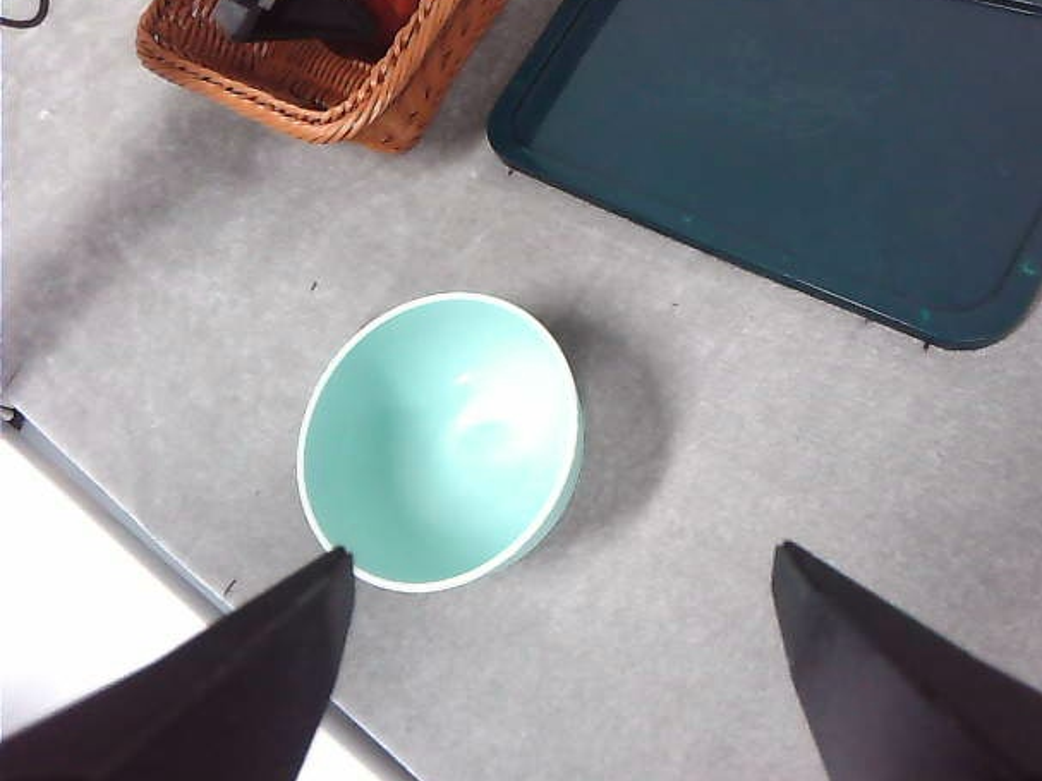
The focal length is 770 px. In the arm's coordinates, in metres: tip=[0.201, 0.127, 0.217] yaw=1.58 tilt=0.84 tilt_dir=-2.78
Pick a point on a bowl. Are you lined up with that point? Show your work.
Bowl: pixel (442, 440)
Where the gripper would land if it went straight down: (745, 657)
Offset right in the picture ≈ -0.120 m
Offset up in the picture ≈ 0.090 m
Picture right, in the arm's axes = (cos(yaw), sin(yaw)) = (cos(1.58), sin(1.58)) = (-0.009, 1.000)
Picture up, in the arm's axes = (-sin(yaw), cos(yaw)) = (-1.000, -0.009)
Move = offset right * picture right + offset up * picture up = -0.120 * (-0.009, 1.000) + 0.090 * (-1.000, -0.009) = (-0.089, -0.121) m
New position = tip + move = (0.201, 0.127) + (-0.089, -0.121) = (0.112, 0.006) m
Length of the move = sqrt((-0.089)^2 + (-0.121)^2) = 0.150 m
Lined up (within 0.02 m)? 0.150 >= 0.02, so no
